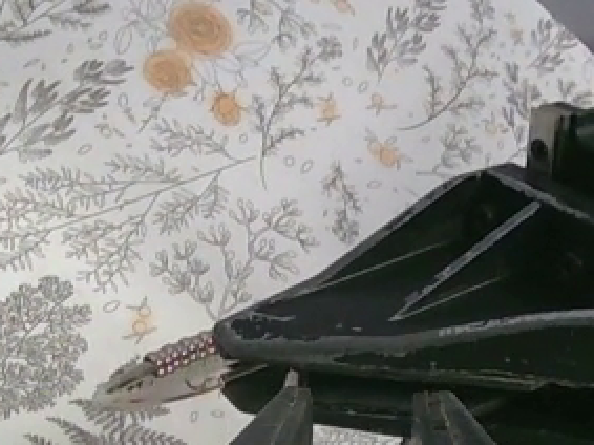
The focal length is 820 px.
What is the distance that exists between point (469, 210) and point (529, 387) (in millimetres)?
54

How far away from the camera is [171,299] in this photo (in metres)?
0.438

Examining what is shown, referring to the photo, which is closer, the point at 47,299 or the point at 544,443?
the point at 544,443

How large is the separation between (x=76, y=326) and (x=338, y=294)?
25.8cm

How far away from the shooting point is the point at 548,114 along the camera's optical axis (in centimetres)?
19.4

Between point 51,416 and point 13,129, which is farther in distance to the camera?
point 13,129

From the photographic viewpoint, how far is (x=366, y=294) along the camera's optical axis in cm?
18.6

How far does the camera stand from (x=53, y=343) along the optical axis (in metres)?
0.407

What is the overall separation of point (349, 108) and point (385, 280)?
1.172 feet

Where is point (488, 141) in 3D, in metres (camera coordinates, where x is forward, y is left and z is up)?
(0.572, -0.134, 0.056)

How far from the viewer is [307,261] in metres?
0.477

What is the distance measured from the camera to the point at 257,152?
49.7 centimetres

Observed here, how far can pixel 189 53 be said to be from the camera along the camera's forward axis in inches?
20.01

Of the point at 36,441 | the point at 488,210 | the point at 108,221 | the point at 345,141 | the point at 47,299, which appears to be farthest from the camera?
the point at 345,141

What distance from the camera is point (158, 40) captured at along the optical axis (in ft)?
1.652

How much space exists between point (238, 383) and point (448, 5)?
492 millimetres

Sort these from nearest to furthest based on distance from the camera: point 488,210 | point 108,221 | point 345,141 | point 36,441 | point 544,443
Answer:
point 544,443 → point 488,210 → point 36,441 → point 108,221 → point 345,141

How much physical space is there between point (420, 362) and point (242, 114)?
35.5 centimetres

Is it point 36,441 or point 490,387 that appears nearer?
point 490,387

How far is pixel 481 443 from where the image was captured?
4.21 inches

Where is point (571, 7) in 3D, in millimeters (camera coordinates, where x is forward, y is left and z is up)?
(696, -235, 183)

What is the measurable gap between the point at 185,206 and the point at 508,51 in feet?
0.968

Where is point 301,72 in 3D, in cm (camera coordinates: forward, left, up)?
(53.4, -0.4, 9.4)
